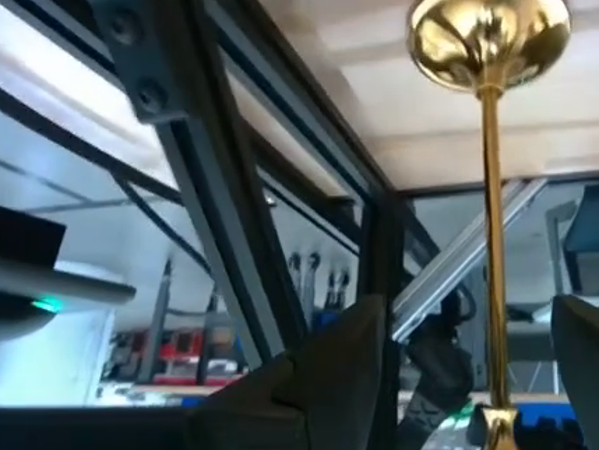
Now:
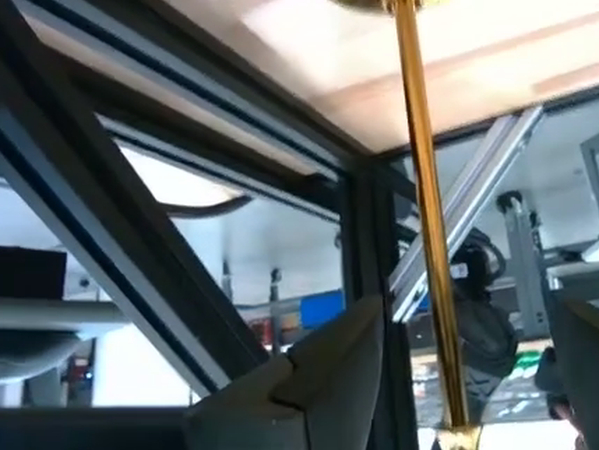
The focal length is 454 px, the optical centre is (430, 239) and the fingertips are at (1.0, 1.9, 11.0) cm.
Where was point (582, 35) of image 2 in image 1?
[591, 133]
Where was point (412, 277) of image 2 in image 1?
[415, 303]
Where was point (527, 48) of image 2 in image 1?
[547, 133]
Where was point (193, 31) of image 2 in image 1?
[300, 67]
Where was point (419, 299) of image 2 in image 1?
[415, 325]
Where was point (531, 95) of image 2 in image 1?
[540, 169]
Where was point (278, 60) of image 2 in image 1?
[355, 104]
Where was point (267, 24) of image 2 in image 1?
[359, 76]
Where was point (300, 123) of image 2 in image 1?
[353, 154]
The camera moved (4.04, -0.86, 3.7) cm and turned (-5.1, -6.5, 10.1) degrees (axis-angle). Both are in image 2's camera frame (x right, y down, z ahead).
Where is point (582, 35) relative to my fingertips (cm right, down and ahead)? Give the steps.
In image 1: (591, 133)
Lens distortion: small
Without the rotation = (591, 133) rotated by (5.1, 6.5, -10.1) degrees = (630, 50)
Parallax in x = 630 - 582 = 48 px
Pixels from centre = 630 - 430 = 200 px
Depth = (focal length * move right - pixels from centre * move ahead) / parallax = (454 * 4.04 - 200 * 3.7) / 48 = (1834.16 - 740) / 48 = 1094.16 / 48 = 22.8 cm
Right of the camera = (x - centre x) * depth / focal length = (582 - 430) * 22.8 / 454 = 7.6 cm
Down from the camera = (y - centre y) * depth / focal length = (35 - 239) * 22.8 / 454 = -10.2 cm
Offset = (right, down, depth) - fingertips = (7.6, -10.2, 22.8) - (1.0, 1.9, 11.0) = (6.6, -12.1, 11.8) cm
Would closing now pinch that exact spot? no
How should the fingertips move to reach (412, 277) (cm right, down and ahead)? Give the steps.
In image 1: (415, 303)
Lens distortion: small
Without the rotation = (415, 303) rotated by (5.1, 6.5, -10.1) degrees = (474, 260)
Parallax in x = 474 - 412 = 62 px
Pixels from centre = 474 - 430 = 44 px
Depth = (focal length * move right - pixels from centre * move ahead) / parallax = (454 * 4.04 - 44 * 3.7) / 62 = (1834.16 - 162.8) / 62 = 1671.36 / 62 = 27.0 cm
Right of the camera = (x - centre x) * depth / focal length = (412 - 430) * 27.0 / 454 = -1.1 cm
Down from the camera = (y - centre y) * depth / focal length = (277 - 239) * 27.0 / 454 = 2.3 cm
Offset = (right, down, depth) - fingertips = (-1.1, 2.3, 27.0) - (1.0, 1.9, 11.0) = (-2.1, 0.4, 16.0) cm
Would closing now pinch that exact spot? no
